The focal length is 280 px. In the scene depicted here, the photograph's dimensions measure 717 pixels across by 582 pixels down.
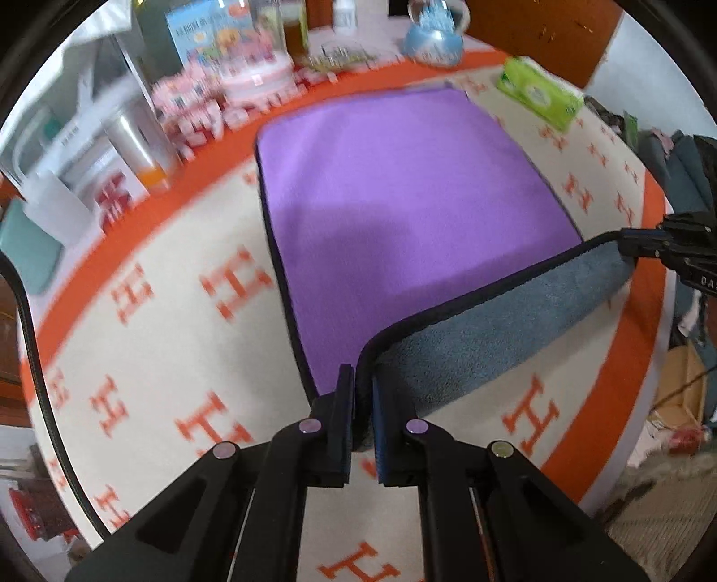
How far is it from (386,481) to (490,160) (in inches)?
11.49

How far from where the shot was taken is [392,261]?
0.647 feet

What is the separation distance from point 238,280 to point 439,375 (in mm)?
157

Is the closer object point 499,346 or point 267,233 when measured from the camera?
point 499,346

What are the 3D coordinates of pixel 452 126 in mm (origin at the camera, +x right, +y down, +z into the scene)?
(107, -198, 249)

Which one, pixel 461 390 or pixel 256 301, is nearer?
pixel 461 390

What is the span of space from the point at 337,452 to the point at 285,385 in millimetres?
116

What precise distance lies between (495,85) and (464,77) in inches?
2.25

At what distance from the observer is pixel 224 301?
0.630 feet

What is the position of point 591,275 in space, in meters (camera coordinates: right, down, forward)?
(0.172, -0.020, 0.148)

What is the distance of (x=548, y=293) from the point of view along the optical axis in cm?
14.1

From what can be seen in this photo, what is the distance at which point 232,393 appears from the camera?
0.172 meters

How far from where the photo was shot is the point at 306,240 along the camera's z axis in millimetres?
201

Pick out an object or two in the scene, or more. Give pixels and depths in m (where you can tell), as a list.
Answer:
- towel (403, 187): 0.218 m
- green tissue pack (537, 92)
- orange-and-cream patterned tablecloth (169, 340): 0.181 m

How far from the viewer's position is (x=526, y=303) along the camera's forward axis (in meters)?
0.137

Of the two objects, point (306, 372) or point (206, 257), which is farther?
point (206, 257)

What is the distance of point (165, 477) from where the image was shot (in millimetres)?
147

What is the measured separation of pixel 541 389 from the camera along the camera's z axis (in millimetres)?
173
